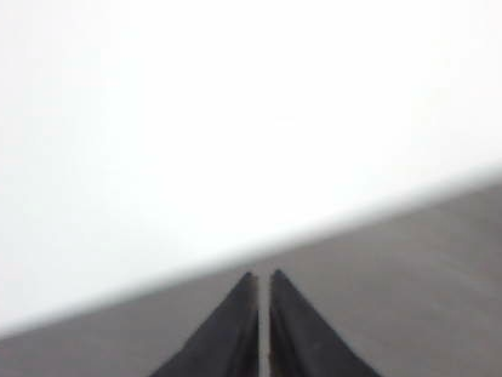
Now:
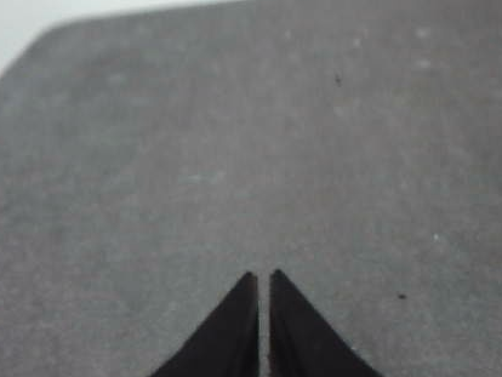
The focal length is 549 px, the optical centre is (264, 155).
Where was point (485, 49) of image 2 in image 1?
hidden
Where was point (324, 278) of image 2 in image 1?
out of view
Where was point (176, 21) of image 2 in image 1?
[17, 353]
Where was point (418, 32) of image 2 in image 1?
hidden
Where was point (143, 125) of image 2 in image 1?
out of view
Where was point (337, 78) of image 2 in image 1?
out of view
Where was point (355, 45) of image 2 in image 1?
hidden
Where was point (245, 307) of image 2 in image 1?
on the gripper
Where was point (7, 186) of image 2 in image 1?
out of view
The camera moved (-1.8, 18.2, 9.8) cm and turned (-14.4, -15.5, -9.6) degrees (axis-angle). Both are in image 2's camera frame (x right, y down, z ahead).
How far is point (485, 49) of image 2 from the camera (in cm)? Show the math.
In image 1: hidden, so can't triangulate
Depth ≈ 48.5 cm
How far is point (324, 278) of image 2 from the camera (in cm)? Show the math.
In image 1: out of view, so can't triangulate
Depth ≈ 28.2 cm
